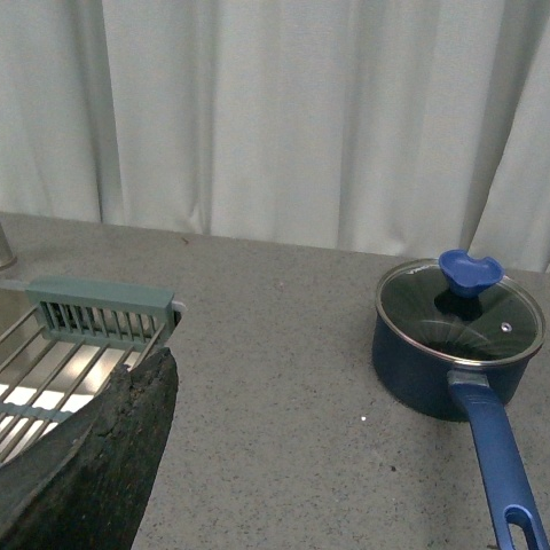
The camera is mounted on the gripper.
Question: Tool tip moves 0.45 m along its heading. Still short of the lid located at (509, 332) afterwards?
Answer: nope

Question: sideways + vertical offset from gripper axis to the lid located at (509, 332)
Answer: right by 0.171 m and down by 0.195 m

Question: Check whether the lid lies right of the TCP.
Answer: yep

